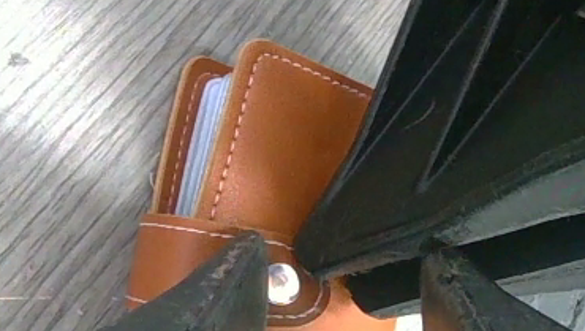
the spot at (508, 22) distance to camera:
125 mm
true distance the spot at (188, 111) to the spot at (407, 319):
102 mm
point-to-point distance the spot at (501, 21)–the spot at (345, 232):
52 mm
depth to the spot at (345, 232):
142 mm
the spot at (351, 108) range from camera:
165 mm
the spot at (549, 320) ↔ the spot at (351, 108) distance:
85 mm
the spot at (501, 21) depth value:
124 mm
depth of the spot at (549, 320):
90 mm
